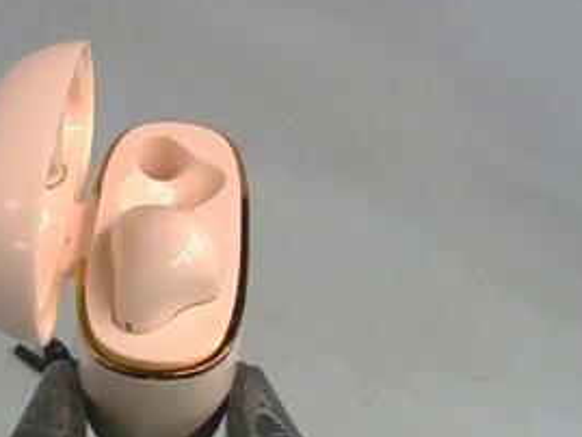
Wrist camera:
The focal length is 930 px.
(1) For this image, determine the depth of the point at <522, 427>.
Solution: 45.8 cm.
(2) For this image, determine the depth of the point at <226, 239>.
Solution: 12.7 cm.
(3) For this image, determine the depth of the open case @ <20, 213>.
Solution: 10.8 cm.
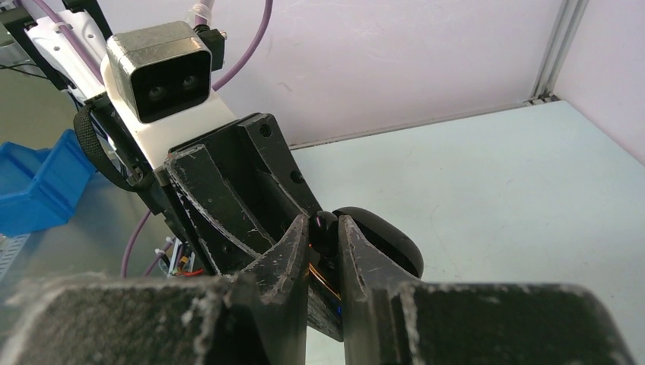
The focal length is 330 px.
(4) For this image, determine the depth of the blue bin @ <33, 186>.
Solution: 61.5 cm.
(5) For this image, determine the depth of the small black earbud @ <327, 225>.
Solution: 15.2 cm.
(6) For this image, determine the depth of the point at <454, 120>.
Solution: 74.9 cm.
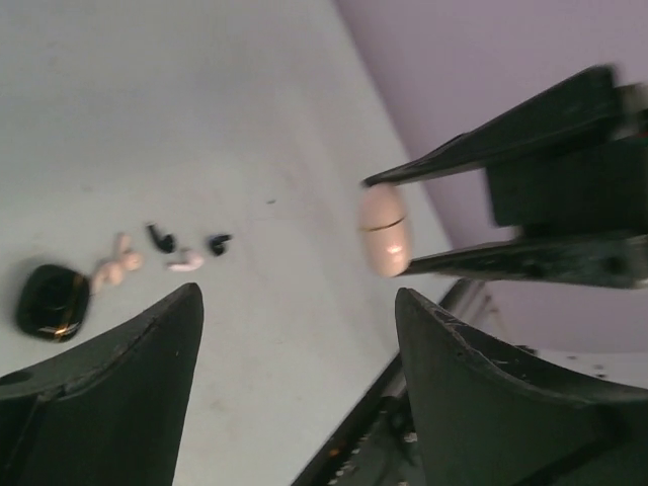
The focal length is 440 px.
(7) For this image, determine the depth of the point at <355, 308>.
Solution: 55.1 cm.
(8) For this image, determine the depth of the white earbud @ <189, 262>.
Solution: 38.9 cm.
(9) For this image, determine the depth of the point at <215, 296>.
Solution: 40.7 cm.
